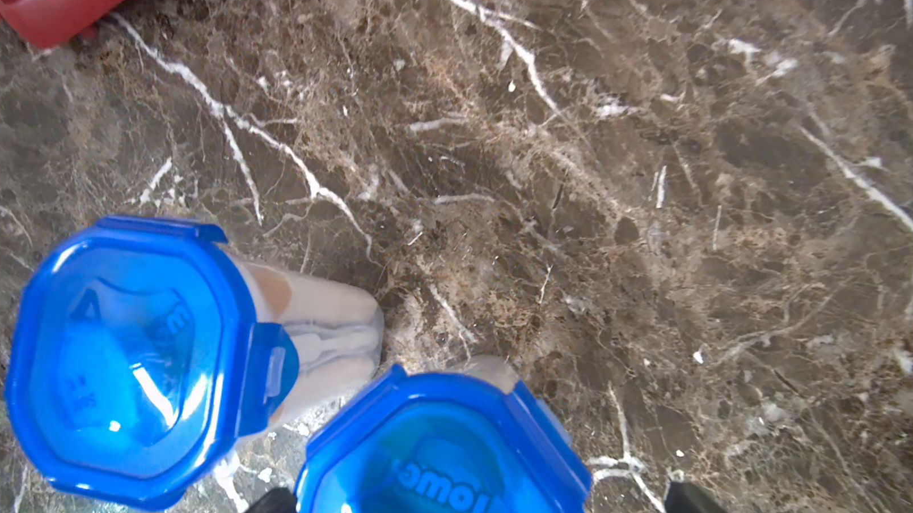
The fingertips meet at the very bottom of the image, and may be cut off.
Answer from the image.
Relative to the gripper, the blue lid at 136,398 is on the left.
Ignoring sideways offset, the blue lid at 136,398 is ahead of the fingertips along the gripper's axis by 2.9 centimetres.
